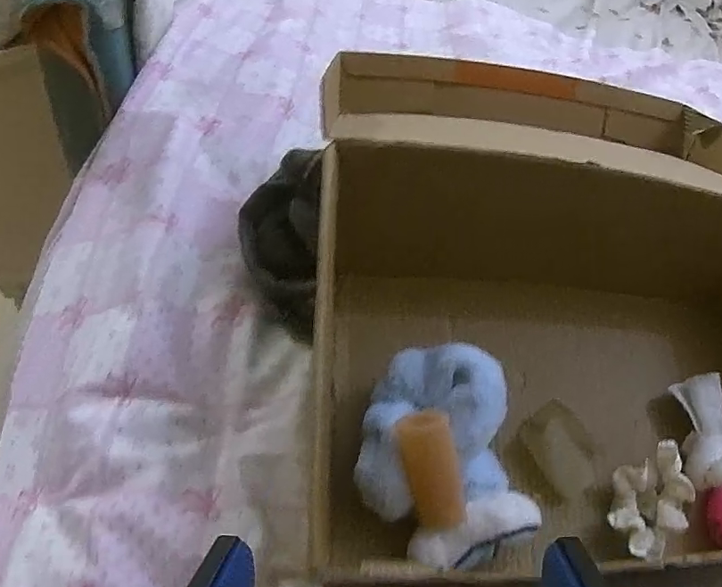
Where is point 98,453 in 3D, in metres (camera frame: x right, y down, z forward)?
(-0.143, 0.080, 0.262)

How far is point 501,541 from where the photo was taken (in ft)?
0.699

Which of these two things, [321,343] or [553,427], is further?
[553,427]

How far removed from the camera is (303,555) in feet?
0.761

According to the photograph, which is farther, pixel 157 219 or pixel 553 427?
pixel 157 219

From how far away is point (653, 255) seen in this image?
296 millimetres

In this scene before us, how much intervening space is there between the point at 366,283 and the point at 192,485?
5.92 inches

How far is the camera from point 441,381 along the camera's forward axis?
23.7cm

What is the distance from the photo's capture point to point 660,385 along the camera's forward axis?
0.296 m

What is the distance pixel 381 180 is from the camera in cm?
26.0

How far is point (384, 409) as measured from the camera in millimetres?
233

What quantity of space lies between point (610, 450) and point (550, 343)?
7.2 centimetres

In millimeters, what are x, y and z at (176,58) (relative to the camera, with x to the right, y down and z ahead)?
(-180, -236, 484)

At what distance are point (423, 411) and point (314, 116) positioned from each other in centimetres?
37.3

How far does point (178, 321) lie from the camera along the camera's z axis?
32.7 centimetres

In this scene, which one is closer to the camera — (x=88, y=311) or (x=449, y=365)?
(x=449, y=365)

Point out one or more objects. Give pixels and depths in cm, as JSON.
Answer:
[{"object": "dark striped cloth", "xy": [284, 238], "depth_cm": 34.1}, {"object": "orange foam roll", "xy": [430, 469], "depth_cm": 21.1}, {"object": "white sock", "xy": [708, 430], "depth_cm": 25.8}, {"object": "beige wedge", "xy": [555, 458], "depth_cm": 25.6}, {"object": "cream scrunchie", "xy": [650, 506], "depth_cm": 24.1}]

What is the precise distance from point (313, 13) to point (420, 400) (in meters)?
0.602
